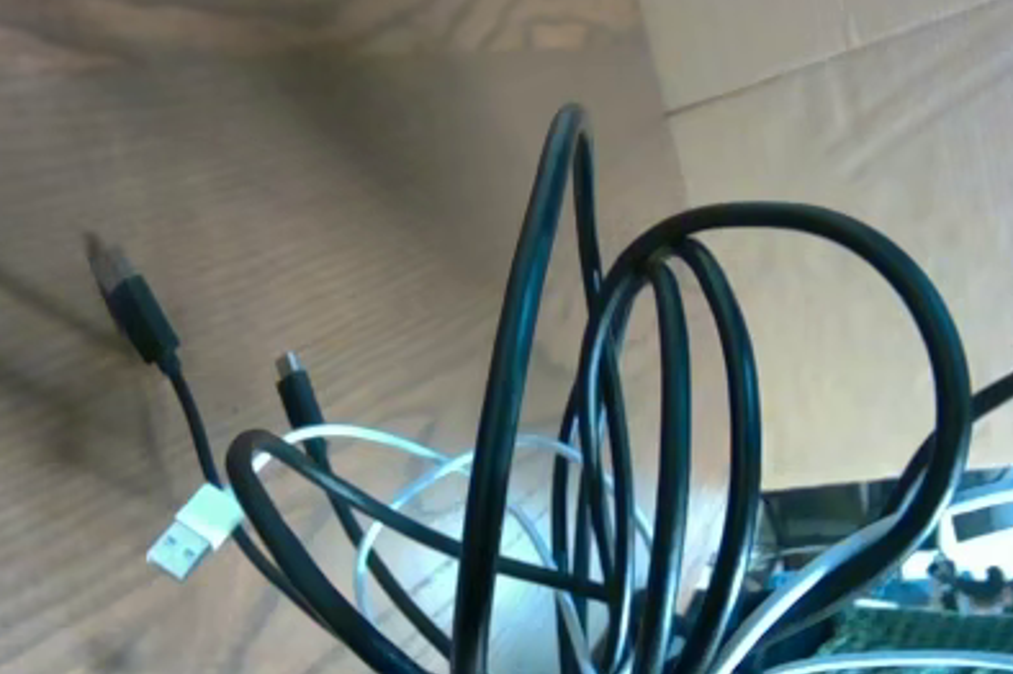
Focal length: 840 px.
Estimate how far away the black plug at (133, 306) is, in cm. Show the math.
Actual span ≈ 5.3 cm
Edge pixels: (93, 235), (172, 374)
Span in pixels = sqrt((172 - 93)^2 + (374 - 235)^2) = 160 px
Distance = focal length * actual span / span in pixels = 840 * 5.3 / 160 = 27.8 cm
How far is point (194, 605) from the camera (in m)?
0.293
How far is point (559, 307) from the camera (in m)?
0.565
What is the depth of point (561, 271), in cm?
57.6
